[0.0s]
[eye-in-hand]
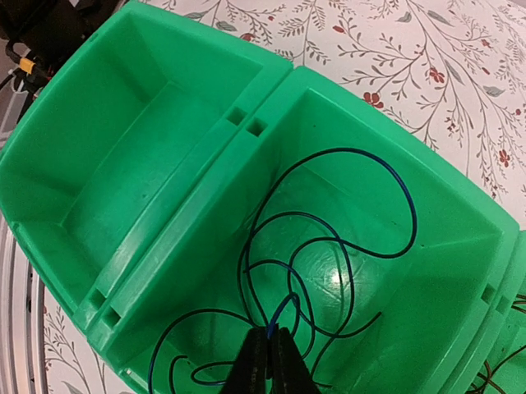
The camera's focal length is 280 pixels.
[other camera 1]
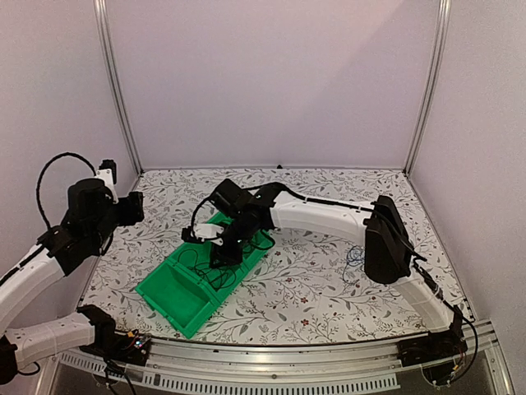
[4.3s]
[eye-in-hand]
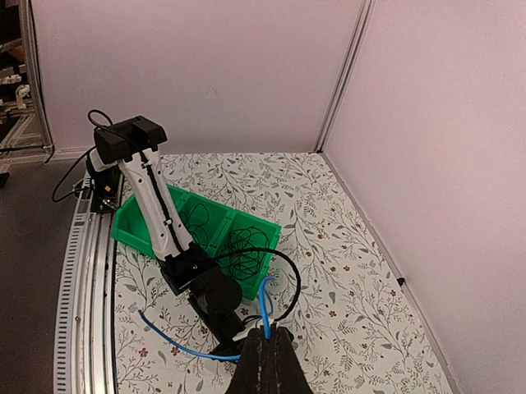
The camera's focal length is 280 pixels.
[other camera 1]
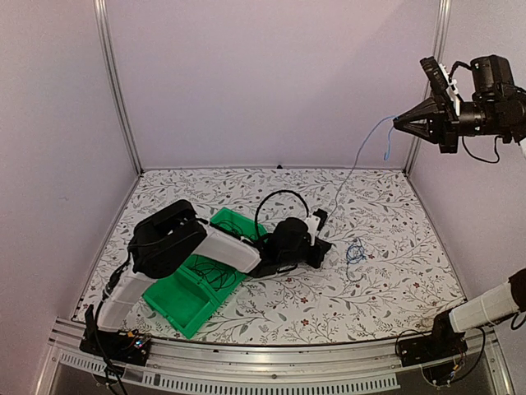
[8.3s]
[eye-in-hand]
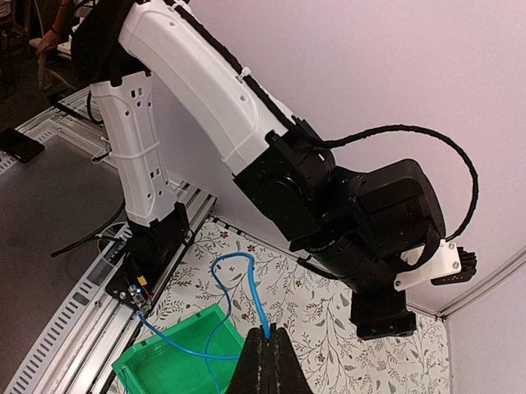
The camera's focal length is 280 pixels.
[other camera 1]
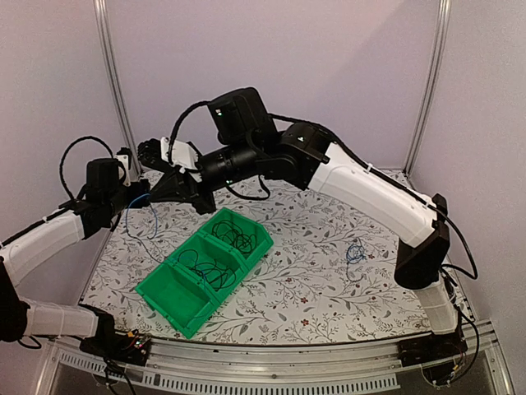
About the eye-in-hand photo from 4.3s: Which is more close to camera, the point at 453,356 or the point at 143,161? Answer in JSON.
{"answer": "point at 143,161"}
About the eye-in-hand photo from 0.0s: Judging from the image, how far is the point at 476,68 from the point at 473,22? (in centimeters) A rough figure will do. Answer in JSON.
{"answer_cm": 8}
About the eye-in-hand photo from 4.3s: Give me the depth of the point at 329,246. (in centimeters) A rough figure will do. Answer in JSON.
{"answer_cm": 74}
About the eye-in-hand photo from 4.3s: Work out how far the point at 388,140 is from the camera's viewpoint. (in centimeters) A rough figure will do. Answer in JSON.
{"answer_cm": 75}
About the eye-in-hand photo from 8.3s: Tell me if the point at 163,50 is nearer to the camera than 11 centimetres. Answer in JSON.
{"answer": false}
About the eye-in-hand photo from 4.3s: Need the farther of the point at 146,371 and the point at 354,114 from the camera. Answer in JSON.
{"answer": "point at 354,114"}
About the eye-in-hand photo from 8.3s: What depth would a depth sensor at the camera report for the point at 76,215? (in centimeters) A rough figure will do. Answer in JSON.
{"answer_cm": 46}
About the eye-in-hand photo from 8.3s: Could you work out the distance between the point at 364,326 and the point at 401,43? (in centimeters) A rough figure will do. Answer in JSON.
{"answer_cm": 39}
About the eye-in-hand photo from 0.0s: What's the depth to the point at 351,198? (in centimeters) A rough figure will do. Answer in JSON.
{"answer_cm": 17}
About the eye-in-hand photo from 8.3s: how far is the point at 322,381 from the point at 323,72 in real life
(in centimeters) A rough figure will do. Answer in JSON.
{"answer_cm": 53}
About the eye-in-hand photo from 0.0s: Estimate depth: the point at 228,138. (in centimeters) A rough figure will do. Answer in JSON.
{"answer_cm": 10}
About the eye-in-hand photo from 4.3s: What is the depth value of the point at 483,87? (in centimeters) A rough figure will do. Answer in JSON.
{"answer_cm": 44}
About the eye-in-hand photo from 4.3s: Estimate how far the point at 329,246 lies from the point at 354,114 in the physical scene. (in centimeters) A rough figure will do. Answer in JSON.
{"answer_cm": 46}
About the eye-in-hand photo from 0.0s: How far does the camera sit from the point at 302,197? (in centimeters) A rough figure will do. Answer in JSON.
{"answer_cm": 17}
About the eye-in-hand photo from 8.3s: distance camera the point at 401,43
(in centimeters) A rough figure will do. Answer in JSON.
{"answer_cm": 35}
